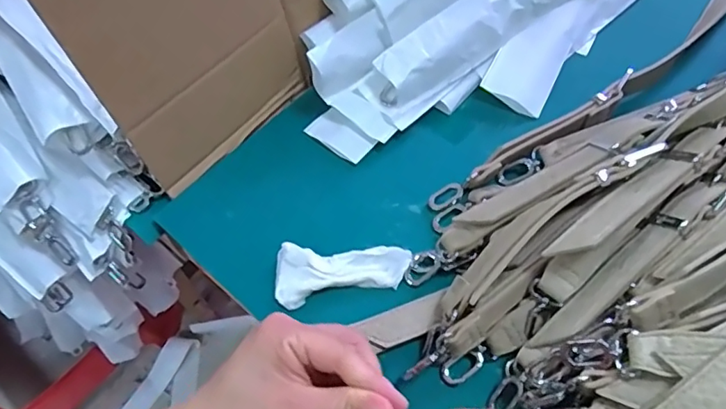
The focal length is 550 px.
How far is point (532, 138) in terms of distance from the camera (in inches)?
17.10

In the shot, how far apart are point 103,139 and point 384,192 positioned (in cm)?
22.5

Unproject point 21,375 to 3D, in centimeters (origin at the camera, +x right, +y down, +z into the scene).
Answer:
(-90.8, 45.7, 146.5)

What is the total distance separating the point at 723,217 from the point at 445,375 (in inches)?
7.78

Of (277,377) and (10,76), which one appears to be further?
(10,76)

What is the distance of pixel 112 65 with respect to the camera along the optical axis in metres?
0.374

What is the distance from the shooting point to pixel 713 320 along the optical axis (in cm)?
30.2

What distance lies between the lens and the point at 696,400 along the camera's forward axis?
27.0cm

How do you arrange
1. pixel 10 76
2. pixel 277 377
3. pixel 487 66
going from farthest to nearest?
1. pixel 487 66
2. pixel 10 76
3. pixel 277 377

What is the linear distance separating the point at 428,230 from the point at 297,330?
0.165 m

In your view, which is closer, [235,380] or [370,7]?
[235,380]

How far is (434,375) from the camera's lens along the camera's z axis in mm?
364

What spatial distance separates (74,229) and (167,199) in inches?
3.41

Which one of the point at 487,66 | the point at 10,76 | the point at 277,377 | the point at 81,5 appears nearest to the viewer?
the point at 277,377

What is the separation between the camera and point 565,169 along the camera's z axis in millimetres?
387

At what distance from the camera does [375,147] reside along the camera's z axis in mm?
462

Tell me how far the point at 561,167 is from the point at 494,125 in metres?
0.105

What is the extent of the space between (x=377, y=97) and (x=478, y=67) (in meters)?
0.098

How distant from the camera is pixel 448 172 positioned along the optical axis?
449 millimetres

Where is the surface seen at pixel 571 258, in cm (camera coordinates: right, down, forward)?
(13.1, 3.4, 34.5)

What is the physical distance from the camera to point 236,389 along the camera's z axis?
0.279m

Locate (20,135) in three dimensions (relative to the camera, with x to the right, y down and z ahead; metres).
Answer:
(-0.276, -0.055, 0.444)

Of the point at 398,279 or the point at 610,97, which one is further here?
the point at 610,97
